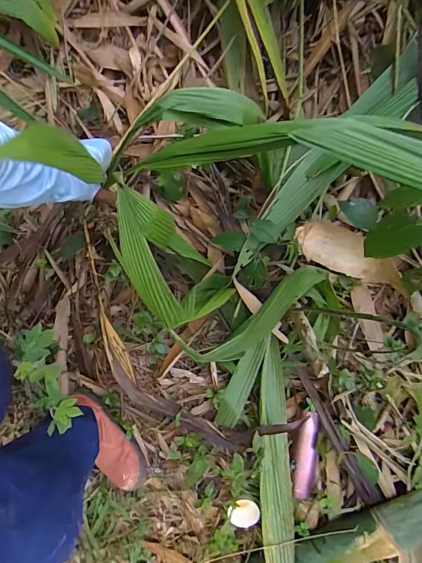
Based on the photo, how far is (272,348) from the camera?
905 mm

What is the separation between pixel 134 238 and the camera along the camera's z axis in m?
0.493

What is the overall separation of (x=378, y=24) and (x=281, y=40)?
21.7 cm

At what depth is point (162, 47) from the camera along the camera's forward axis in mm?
826

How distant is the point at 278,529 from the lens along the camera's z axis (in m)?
0.867

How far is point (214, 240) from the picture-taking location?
2.550 feet

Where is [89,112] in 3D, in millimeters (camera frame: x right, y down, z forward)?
(-292, -407, 874)

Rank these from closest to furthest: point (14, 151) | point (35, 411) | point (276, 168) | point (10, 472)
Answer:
point (14, 151)
point (10, 472)
point (276, 168)
point (35, 411)

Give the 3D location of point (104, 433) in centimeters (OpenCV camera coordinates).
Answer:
(-26.9, 38.5, 91.7)

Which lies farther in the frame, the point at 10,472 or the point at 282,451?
the point at 282,451

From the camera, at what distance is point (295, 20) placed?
0.857 metres

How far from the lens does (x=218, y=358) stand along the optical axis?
743 millimetres

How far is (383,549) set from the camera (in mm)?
805

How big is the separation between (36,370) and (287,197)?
56.8cm

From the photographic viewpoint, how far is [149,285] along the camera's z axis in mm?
536

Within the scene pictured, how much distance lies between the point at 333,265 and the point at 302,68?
0.475 meters

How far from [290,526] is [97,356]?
0.636m

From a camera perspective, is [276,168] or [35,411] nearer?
[276,168]

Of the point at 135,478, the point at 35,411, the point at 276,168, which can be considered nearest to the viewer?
the point at 276,168

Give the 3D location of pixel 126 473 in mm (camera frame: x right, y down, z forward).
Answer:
(-213, 484, 913)

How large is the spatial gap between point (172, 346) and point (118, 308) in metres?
0.170

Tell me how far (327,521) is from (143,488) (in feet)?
1.557

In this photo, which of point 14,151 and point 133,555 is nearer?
point 14,151
